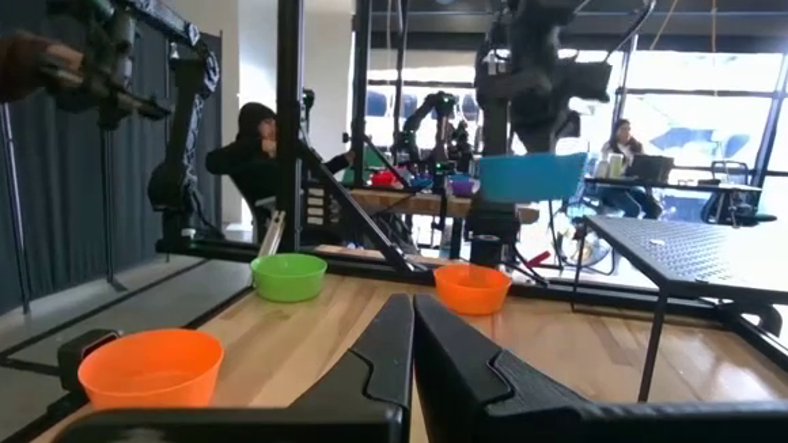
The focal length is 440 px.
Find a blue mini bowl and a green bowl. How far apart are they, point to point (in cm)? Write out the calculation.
Blue mini bowl: pixel (537, 177), depth ≈ 48.2 cm
Green bowl: pixel (290, 272), depth ≈ 72.8 cm
Difference across the image ≈ 34.2 cm
Depth difference = 72.8 − 48.2 = 24.6 cm
Distance = √(difference across the image² + depth difference²) = √(34.2² + 24.6²) = 42.1 cm
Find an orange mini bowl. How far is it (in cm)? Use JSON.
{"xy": [154, 368], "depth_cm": 43.6}
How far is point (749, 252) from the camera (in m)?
0.475
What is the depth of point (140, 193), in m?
2.953
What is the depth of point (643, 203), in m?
3.508
